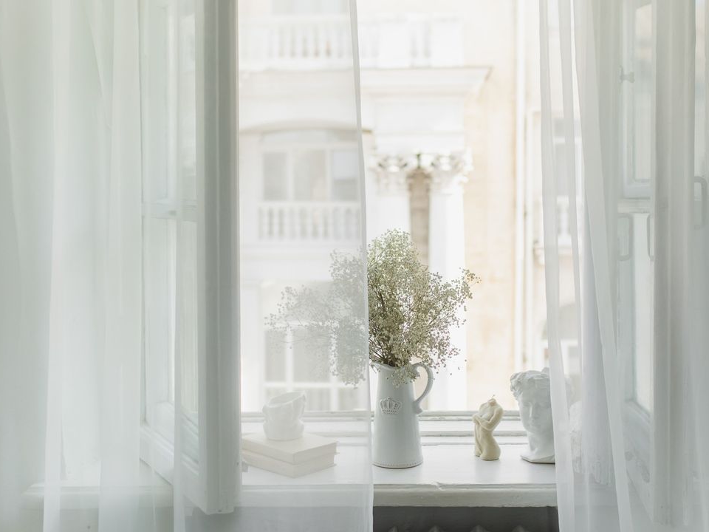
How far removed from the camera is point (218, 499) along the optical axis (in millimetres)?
1021

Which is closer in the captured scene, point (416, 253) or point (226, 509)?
point (226, 509)

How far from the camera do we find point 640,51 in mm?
946

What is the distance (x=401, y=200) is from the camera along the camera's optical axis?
4.04 m

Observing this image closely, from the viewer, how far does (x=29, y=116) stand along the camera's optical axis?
1.08 meters

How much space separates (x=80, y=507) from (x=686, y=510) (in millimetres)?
922

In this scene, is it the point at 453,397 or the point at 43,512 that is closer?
the point at 43,512

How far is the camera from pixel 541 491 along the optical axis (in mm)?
1125

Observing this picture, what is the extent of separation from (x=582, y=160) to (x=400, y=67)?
9.27 ft

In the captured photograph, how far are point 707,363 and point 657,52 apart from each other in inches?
18.0

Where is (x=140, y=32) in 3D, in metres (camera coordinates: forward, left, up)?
(1.04, 0.33, 0.36)

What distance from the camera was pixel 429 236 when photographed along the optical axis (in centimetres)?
408

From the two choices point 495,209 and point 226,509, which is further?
point 495,209

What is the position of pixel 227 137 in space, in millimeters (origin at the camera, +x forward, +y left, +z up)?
(1012, 192, 196)

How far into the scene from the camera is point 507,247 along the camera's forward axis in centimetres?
436

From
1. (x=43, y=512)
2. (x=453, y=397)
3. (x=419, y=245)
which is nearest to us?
(x=43, y=512)

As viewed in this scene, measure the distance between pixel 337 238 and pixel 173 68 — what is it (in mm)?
366

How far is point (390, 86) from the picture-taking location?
12.0ft

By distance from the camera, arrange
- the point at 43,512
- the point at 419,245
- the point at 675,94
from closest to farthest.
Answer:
the point at 675,94
the point at 43,512
the point at 419,245

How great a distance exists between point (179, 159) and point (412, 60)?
116 inches

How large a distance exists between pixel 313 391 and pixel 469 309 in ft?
11.0

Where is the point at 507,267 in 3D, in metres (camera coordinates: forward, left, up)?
(4.35, -1.03, -0.01)

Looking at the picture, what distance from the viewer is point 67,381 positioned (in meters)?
1.05
